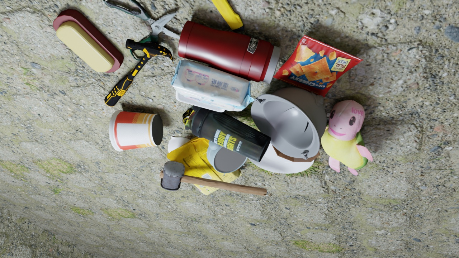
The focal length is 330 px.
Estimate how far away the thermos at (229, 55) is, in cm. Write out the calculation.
Edge pixels: (179, 38), (276, 66)
Physical size parallel to the image plane: about 21.2 cm
Apparent size = sqrt((276 - 179)^2 + (66 - 38)^2) = 101 px
Distance from the camera = focal length * physical size / apparent size = 330 * 21.2 / 101 = 69.3 cm
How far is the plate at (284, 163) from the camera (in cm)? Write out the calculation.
Edge pixels: (249, 159), (313, 162)
Physical size parallel to the image plane: about 19.7 cm
Apparent size = sqrt((313 - 249)^2 + (162 - 159)^2) = 64 px
Distance from the camera = focal length * physical size / apparent size = 330 * 19.7 / 64 = 101.6 cm
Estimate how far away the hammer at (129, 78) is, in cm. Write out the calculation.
Edge pixels: (104, 102), (169, 50)
Physical size parallel to the image plane: about 21.2 cm
Apparent size = sqrt((169 - 104)^2 + (102 - 50)^2) = 83 px
Distance from the camera = focal length * physical size / apparent size = 330 * 21.2 / 83 = 84.3 cm
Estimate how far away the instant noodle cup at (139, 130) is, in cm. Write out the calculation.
Edge pixels: (108, 130), (163, 130)
Physical size parallel to the image plane: about 16.2 cm
Apparent size = 163 - 108 = 55 px
Distance from the camera = focal length * physical size / apparent size = 330 * 16.2 / 55 = 97.2 cm
